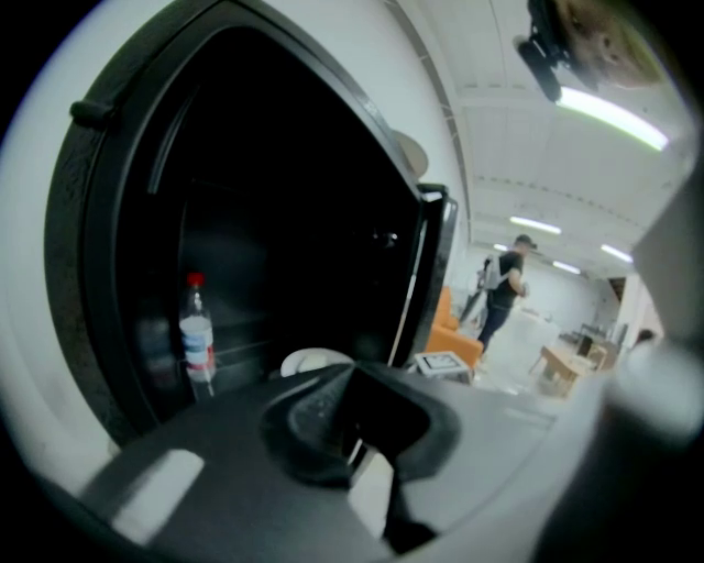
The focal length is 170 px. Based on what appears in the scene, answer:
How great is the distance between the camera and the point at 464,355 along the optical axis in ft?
3.205

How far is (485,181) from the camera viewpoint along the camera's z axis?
2.330 m

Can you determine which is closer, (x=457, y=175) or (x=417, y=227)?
(x=417, y=227)

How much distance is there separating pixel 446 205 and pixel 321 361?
14.51 inches

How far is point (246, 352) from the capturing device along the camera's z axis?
36.9 cm

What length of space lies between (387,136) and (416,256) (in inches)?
7.69

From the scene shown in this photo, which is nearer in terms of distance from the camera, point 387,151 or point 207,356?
point 387,151

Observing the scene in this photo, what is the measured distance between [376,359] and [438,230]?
273 millimetres

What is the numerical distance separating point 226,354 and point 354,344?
31.1 cm

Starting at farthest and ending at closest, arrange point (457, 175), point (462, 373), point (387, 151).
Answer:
1. point (457, 175)
2. point (462, 373)
3. point (387, 151)

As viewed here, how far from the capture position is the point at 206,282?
273mm

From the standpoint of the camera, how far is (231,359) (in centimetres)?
33.4

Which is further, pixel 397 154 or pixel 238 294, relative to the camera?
pixel 238 294

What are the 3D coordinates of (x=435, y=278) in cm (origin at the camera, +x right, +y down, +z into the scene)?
(14.2, -0.5, 27.1)

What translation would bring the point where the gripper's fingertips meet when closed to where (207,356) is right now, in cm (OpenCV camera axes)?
(-30.0, 9.8, 14.1)

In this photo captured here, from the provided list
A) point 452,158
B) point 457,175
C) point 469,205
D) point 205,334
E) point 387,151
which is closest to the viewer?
point 387,151

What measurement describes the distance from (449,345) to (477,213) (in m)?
4.095

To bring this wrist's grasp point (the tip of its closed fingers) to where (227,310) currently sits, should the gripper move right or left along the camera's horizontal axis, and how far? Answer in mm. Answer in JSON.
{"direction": "left", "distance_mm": 293}

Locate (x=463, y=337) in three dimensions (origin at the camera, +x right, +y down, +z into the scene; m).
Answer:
(0.793, 0.400, 1.035)

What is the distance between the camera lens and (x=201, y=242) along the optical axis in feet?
0.827

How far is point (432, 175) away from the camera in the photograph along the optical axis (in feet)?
3.958

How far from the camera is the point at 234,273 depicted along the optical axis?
321 mm

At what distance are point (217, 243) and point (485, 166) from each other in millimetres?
3493

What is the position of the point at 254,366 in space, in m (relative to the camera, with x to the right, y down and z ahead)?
(-0.275, 0.238, 0.393)

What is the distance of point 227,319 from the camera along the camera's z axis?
320 mm

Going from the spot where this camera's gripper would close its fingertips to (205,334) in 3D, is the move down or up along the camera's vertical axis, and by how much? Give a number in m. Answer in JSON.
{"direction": "down", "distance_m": 0.050}

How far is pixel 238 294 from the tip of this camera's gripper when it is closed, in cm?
35.3
